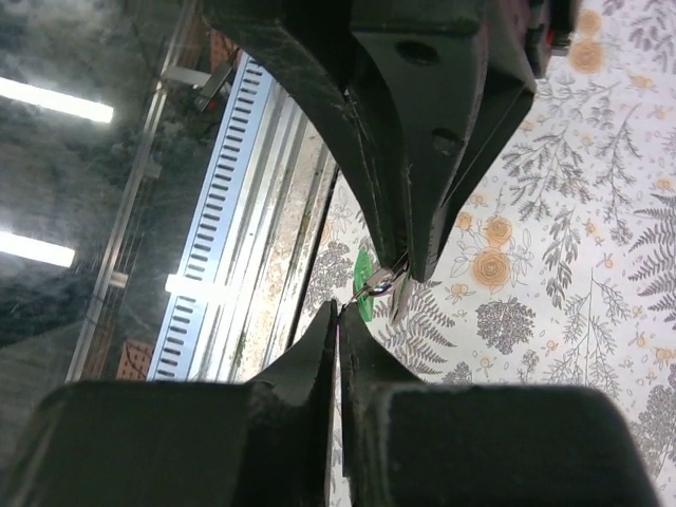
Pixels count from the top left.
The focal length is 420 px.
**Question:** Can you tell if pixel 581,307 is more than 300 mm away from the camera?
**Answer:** Yes.

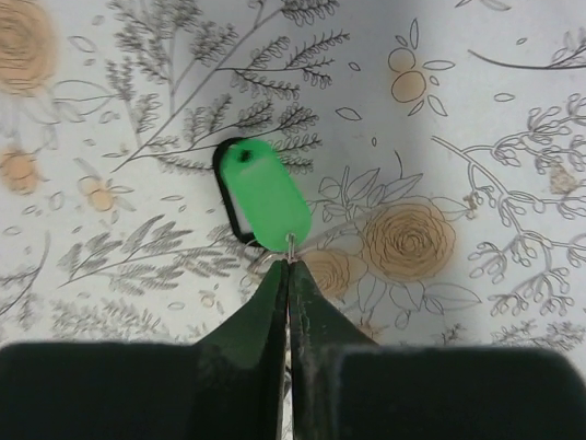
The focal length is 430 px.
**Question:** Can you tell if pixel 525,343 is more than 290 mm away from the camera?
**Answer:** No.

